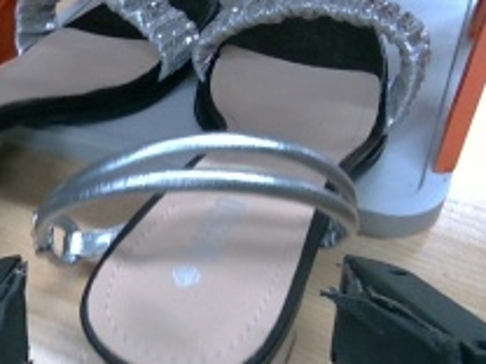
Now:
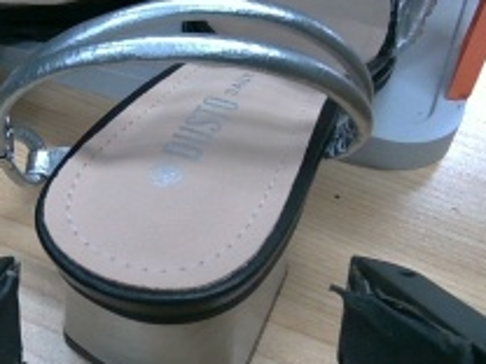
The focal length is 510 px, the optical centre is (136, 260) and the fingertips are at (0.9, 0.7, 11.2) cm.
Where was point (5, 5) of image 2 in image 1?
[38, 100]
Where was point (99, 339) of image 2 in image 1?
out of view
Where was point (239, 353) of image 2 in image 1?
out of view
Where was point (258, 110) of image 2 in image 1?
[262, 209]
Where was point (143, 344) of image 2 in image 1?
out of view
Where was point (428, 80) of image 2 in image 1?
[418, 153]
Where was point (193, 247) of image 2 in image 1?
[211, 339]
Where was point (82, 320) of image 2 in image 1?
out of view
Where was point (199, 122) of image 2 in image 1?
[213, 223]
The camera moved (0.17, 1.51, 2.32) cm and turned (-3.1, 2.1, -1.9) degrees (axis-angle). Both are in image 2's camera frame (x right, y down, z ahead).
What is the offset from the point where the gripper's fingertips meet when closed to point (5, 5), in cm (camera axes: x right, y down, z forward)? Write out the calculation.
In image 1: (38, 100)
Lens distortion: small
Corrected for the turn = (38, 100) rotated by (3.1, -2.1, 1.9) degrees = (22, 64)
Parallax in y = 64 - 5 = 59 px
Pixels from centre = 64 - 260 = -196 px
Depth = (focal length × move down - pixels from centre × move ahead) / parallax = (510 × 1.51 - (-196) × 2.32) / 59 = (770.1 - (-454.72)) / 59 = 1224.82 / 59 = 20.8 cm
Right of the camera = (x - centre x) × depth / focal length = (5 - 136) × 20.8 / 510 = -5.3 cm
Down from the camera = (y - centre y) × depth / focal length = (5 - 260) × 20.8 / 510 = -10.4 cm
Offset = (right, down, depth) - fingertips = (-5.3, -10.4, 20.8) - (0.9, 0.7, 11.2) = (-6.2, -11.1, 9.6) cm
Is that point where the fingertips would close? no
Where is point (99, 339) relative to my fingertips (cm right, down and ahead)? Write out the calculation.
In image 1: out of view, so can't triangulate
Depth by eye ≈ 12.9 cm
Right of the camera = (x - centre x) × depth / focal length = (99 - 136) × 12.9 / 510 = -0.9 cm
Down from the camera = (y - centre y) × depth / focal length = (339 - 260) × 12.9 / 510 = 2.0 cm
Offset = (right, down, depth) - fingertips = (-0.9, 2.0, 12.9) - (0.9, 0.7, 11.2) = (-1.8, 1.3, 1.7) cm
Is that point where the fingertips would close? no
